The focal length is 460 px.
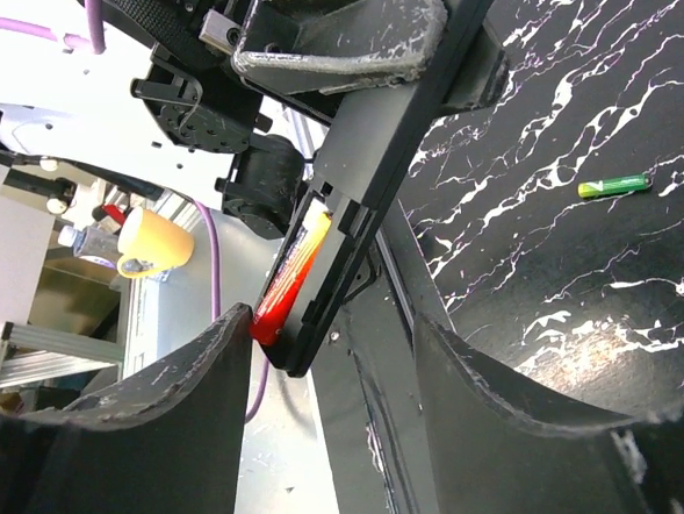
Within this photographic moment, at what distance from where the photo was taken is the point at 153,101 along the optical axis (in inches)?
11.37

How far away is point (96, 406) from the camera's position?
76 millimetres

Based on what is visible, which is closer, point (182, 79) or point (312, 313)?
point (312, 313)

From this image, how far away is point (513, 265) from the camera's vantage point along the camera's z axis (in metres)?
0.358

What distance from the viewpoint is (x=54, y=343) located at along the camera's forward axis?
209.4 centimetres

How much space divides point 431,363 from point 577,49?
1.258 feet

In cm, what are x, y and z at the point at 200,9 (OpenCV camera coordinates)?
(-6.8, -11.8, 21.9)

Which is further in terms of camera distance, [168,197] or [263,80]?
[168,197]

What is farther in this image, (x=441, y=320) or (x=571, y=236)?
(x=441, y=320)

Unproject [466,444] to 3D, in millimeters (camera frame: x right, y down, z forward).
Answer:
(23, 34, 82)

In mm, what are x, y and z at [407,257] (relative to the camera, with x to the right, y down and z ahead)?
(64, 1, 445)

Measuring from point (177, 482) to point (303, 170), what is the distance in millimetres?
415

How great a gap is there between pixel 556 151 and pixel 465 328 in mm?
161

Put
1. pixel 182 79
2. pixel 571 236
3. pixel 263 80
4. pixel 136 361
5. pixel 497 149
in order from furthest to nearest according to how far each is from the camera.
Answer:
1. pixel 136 361
2. pixel 497 149
3. pixel 571 236
4. pixel 182 79
5. pixel 263 80

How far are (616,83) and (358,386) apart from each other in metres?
0.330

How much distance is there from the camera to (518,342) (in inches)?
13.13

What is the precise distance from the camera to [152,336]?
0.789m

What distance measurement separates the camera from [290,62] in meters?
0.130

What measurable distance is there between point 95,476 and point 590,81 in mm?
424

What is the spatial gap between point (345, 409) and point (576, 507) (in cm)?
39.1

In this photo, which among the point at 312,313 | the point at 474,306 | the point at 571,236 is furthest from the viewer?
the point at 474,306

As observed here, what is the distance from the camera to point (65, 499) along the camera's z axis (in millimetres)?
46

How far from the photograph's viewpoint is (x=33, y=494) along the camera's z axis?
41 millimetres
